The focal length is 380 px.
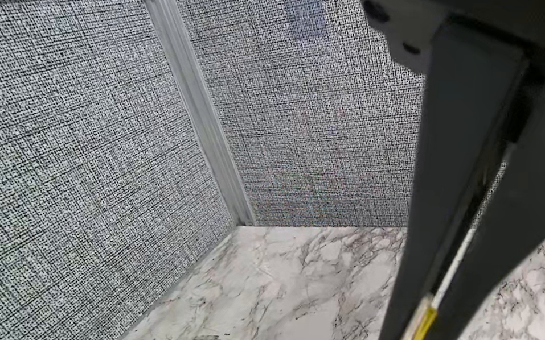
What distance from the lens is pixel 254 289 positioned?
65.2 centimetres

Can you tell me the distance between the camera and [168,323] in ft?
2.14

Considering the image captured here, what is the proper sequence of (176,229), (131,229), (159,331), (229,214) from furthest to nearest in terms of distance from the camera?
(229,214)
(176,229)
(131,229)
(159,331)

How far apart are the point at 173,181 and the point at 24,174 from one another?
0.780ft

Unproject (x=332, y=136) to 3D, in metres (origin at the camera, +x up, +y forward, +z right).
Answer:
(0.059, 0.755, 0.122)

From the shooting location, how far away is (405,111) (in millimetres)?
659

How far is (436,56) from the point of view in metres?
0.08

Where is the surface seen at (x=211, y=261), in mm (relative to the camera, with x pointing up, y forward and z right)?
(-169, 781, -110)

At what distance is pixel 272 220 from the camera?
92.5 cm

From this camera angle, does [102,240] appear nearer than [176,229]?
Yes

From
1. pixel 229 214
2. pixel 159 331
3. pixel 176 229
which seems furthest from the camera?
pixel 229 214

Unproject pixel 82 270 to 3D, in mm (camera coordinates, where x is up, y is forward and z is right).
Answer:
(-151, 674, -279)

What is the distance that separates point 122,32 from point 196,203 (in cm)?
30.4

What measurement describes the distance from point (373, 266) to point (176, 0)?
0.58m

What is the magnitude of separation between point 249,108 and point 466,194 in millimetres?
768

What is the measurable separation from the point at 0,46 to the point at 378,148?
1.790ft

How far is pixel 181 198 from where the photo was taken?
835 millimetres

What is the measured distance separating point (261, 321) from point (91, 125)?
0.40 meters

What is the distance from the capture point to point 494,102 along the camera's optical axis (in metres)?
0.07

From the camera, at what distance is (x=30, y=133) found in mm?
647

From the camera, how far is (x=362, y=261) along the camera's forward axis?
2.031 ft

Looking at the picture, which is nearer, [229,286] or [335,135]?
[229,286]

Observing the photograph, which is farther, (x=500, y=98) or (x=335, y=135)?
(x=335, y=135)
